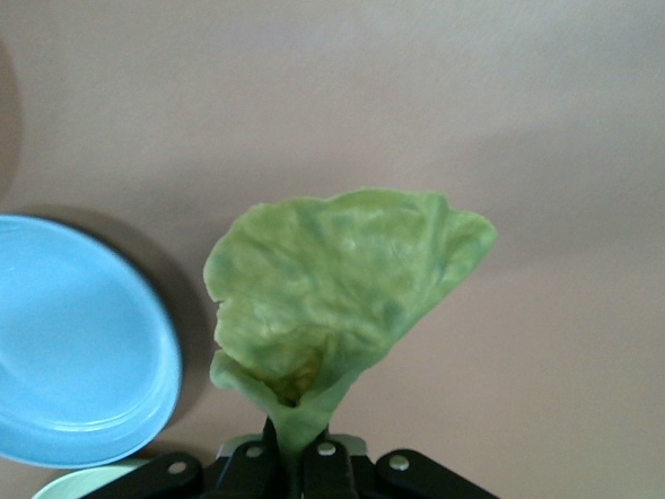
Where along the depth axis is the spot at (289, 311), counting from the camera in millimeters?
121

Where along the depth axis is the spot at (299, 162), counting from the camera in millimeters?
273

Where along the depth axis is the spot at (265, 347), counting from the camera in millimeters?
124

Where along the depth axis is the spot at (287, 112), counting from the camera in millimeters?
263

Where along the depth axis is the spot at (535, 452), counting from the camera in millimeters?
345

